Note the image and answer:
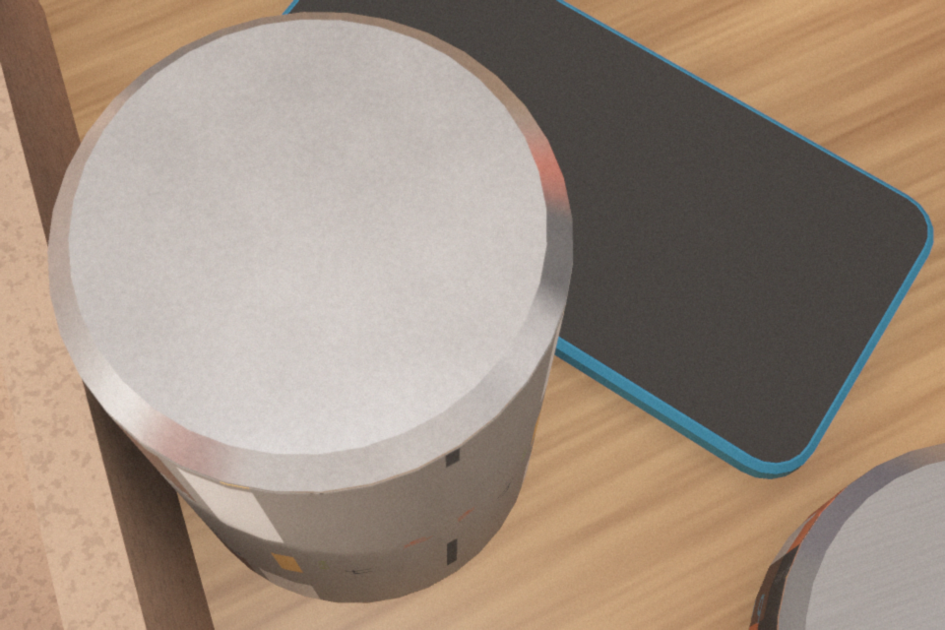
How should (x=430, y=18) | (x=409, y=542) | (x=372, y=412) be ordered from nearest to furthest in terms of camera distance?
(x=372, y=412)
(x=409, y=542)
(x=430, y=18)

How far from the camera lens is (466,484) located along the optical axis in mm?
197

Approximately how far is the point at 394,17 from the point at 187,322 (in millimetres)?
156

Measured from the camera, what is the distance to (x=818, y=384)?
0.912 feet

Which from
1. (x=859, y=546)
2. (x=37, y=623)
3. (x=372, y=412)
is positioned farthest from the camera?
(x=37, y=623)

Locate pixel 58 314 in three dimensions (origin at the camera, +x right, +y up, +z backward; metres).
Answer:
(-0.057, 0.000, -0.176)

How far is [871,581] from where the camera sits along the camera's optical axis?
0.776ft

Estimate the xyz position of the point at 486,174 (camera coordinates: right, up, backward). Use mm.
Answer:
(2, 20, -181)

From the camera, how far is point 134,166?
0.593 ft

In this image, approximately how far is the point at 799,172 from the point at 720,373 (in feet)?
0.175

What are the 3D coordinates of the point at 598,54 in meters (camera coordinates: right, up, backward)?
(0.030, 0.062, -0.306)

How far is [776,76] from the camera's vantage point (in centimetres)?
31.5

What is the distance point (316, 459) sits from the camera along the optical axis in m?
0.167

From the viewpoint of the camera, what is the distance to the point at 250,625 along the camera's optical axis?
0.873 feet

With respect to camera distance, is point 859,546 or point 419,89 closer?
point 419,89

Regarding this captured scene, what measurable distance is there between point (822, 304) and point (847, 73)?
66mm

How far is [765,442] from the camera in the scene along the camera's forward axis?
0.897 feet

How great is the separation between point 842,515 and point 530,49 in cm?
13.2

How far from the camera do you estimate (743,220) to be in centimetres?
29.2

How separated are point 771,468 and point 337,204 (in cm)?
13.3

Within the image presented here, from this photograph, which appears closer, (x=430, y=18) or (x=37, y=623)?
(x=37, y=623)

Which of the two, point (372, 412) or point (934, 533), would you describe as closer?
point (372, 412)

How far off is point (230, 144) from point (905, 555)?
145mm
